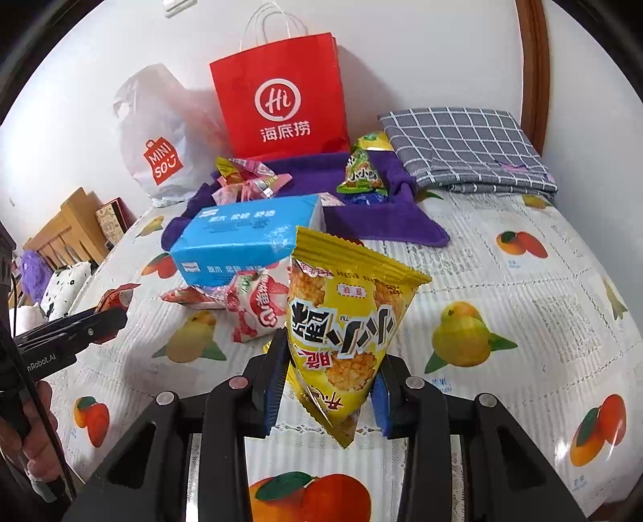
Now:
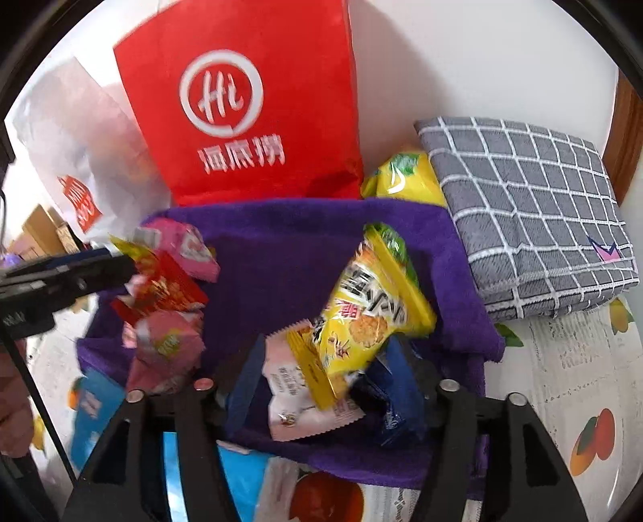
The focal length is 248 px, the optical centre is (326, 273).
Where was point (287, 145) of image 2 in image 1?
[311, 126]
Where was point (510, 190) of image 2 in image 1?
[431, 140]
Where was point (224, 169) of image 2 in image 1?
[275, 139]
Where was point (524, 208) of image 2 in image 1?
[440, 146]
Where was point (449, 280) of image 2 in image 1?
[392, 171]
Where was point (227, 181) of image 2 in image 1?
[276, 145]
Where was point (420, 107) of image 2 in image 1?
[381, 108]
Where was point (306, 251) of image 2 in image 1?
[322, 176]
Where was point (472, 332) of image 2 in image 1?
[401, 178]
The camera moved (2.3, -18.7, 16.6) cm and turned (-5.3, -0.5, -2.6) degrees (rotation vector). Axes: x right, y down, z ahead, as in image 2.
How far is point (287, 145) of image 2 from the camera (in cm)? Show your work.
In image 1: (311, 126)
Lens distortion: too large to triangulate
Depth ≈ 19.6 cm
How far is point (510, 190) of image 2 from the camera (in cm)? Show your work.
In image 1: (431, 140)
Lens distortion: too large to triangulate
Depth ≈ 18.9 cm
